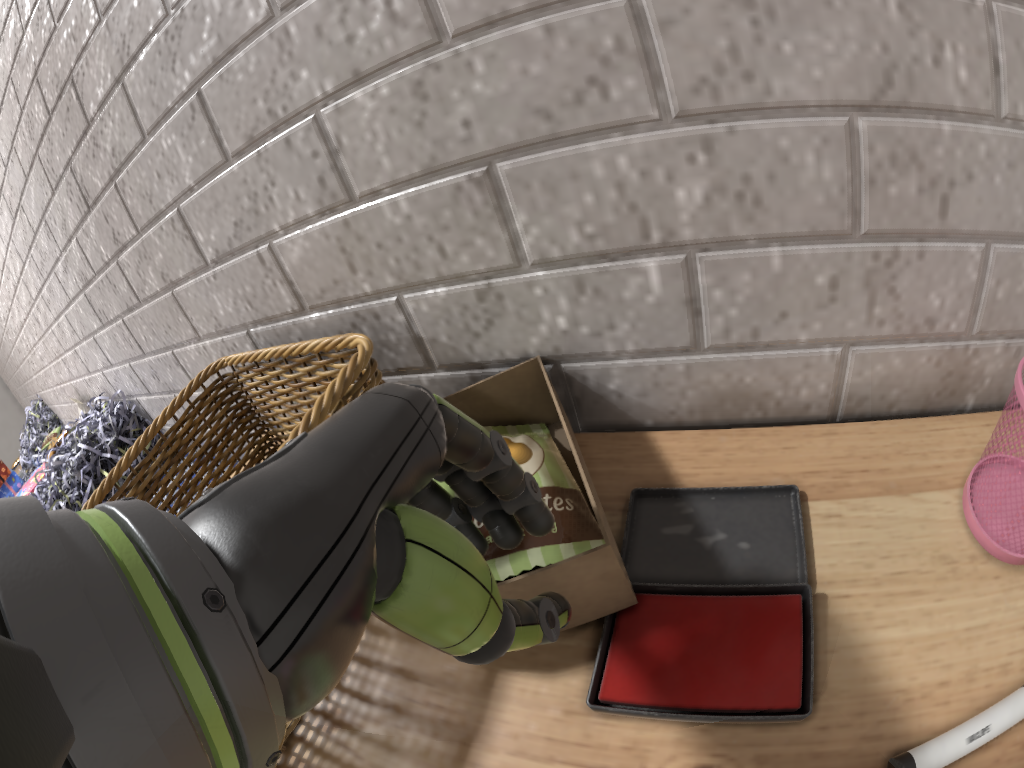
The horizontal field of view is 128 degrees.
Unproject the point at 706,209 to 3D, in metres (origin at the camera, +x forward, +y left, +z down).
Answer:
(0.223, -0.107, -0.096)

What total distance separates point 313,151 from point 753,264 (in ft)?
0.954

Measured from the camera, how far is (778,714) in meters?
0.151

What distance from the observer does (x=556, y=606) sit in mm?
156

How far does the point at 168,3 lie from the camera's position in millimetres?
194

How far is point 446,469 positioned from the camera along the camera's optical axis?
184 mm

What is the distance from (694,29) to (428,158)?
0.168 meters

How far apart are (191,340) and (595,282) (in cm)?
48.2

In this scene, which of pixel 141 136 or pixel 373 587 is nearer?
pixel 373 587

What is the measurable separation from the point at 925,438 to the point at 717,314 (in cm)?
18.7

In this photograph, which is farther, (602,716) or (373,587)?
(602,716)

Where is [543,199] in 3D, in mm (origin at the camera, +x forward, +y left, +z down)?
(249, -18, -106)

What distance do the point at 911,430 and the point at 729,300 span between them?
0.578ft

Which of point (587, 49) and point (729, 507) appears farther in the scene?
point (729, 507)

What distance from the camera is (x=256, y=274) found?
1.169ft

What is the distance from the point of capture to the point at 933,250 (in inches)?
7.12

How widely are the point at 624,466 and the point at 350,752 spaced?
26.3 cm

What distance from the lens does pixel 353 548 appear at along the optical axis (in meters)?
0.079

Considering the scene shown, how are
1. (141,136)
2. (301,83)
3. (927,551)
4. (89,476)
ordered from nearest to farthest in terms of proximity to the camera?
1. (927,551)
2. (301,83)
3. (141,136)
4. (89,476)

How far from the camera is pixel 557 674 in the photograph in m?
0.212

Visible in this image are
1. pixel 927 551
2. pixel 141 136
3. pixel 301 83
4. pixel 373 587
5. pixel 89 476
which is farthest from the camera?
pixel 89 476

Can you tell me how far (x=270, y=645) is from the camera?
0.187ft

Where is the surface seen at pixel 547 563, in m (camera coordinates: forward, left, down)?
(0.233, -0.019, 0.096)
